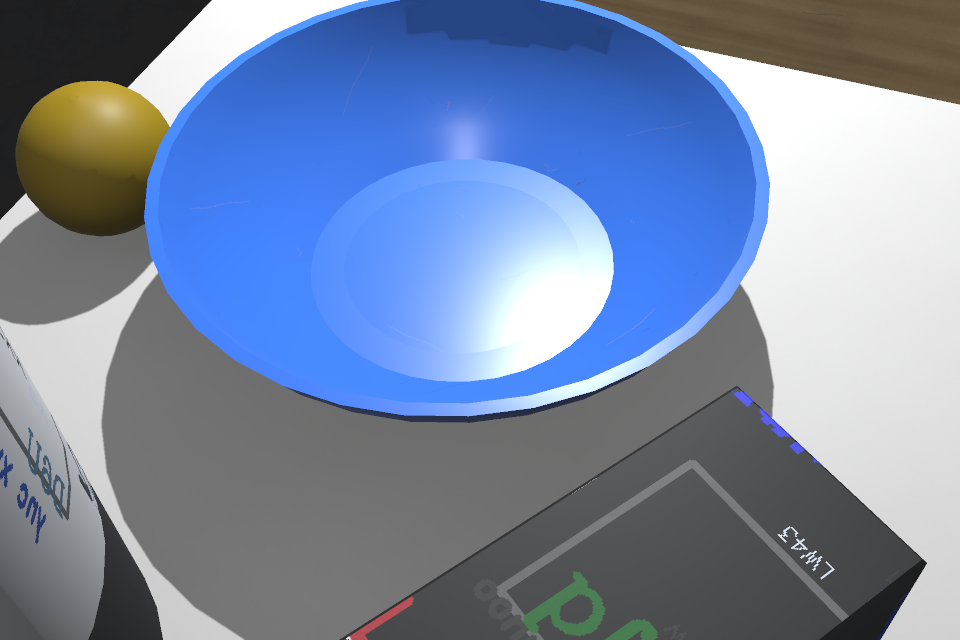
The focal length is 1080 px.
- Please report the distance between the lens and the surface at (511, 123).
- 30.0 centimeters.
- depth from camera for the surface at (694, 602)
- 17.6 centimeters.
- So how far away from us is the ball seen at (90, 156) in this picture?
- 26.2 centimeters.
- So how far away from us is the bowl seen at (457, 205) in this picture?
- 28.9 centimeters.
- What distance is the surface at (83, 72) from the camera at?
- 160.4 centimeters.
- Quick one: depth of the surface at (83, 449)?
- 24.7 centimeters.
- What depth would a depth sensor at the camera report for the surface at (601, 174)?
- 28.8 centimeters.
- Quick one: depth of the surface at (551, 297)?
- 26.7 centimeters.
